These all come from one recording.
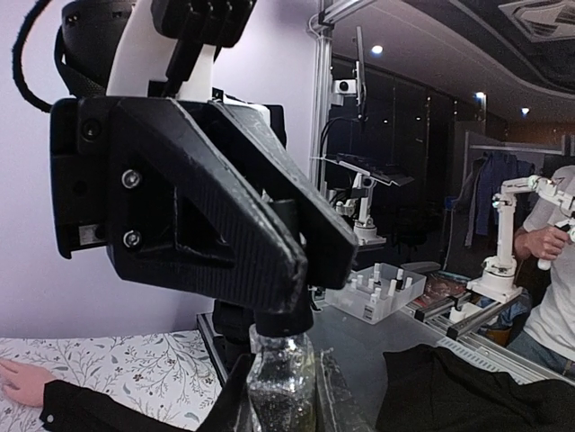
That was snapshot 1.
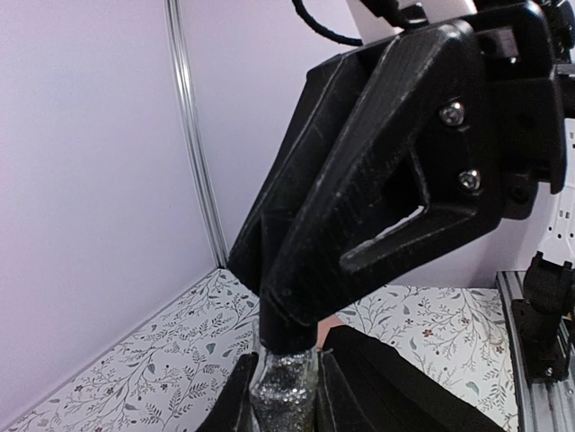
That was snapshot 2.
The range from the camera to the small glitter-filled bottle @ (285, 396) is 68 millimetres.
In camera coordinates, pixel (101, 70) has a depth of 535 millimetres.
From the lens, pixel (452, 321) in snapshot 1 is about 682 millimetres away.
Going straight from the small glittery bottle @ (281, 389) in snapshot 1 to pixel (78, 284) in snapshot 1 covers 677 millimetres.
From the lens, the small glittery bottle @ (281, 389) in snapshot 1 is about 68 millimetres away.
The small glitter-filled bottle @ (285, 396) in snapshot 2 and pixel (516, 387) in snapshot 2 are 431 millimetres apart.
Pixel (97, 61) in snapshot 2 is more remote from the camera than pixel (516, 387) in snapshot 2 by 234 millimetres.
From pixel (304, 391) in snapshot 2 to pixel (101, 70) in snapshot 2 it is 708 millimetres.
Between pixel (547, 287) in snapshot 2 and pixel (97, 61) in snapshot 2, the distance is 895 millimetres.
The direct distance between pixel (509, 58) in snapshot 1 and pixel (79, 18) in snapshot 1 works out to 4501 millimetres.
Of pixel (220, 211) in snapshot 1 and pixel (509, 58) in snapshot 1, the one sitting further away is pixel (509, 58) in snapshot 1.
